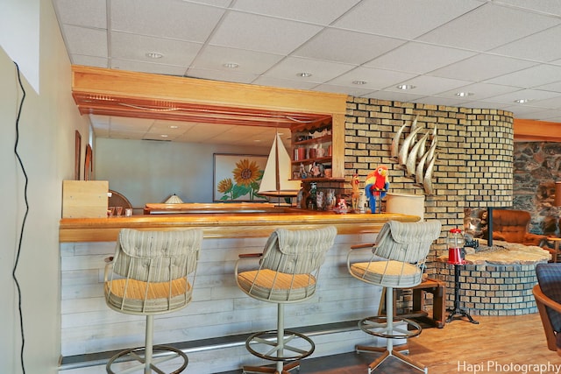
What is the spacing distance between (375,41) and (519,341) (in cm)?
310

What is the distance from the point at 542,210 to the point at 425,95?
5184 mm

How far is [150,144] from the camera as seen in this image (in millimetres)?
9055

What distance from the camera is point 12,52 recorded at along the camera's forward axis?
5.97ft

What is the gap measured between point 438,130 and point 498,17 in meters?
2.71

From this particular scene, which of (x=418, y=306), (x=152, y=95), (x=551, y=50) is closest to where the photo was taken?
(x=551, y=50)

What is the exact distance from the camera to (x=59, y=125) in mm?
2611

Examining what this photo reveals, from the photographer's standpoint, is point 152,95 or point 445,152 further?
point 445,152

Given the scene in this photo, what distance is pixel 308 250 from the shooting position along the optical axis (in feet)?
8.69

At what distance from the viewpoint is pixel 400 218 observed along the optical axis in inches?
149

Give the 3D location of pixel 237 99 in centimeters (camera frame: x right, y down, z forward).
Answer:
(-43, -86, 405)

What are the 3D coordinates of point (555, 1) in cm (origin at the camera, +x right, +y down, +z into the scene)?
(147, -100, 221)

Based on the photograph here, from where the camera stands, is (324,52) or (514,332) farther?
(514,332)

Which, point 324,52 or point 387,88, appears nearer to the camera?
point 324,52

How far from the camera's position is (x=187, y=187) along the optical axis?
9.35 metres

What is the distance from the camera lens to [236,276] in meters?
2.86

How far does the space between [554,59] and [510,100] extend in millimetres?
1552

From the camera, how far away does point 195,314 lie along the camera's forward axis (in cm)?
317

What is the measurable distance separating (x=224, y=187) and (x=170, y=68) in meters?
6.12

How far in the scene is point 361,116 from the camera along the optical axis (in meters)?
4.66

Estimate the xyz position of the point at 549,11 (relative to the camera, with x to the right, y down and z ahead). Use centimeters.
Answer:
(152, -99, 234)

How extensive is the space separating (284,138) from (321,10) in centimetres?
432

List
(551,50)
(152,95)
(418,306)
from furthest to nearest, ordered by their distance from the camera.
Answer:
(418,306)
(152,95)
(551,50)
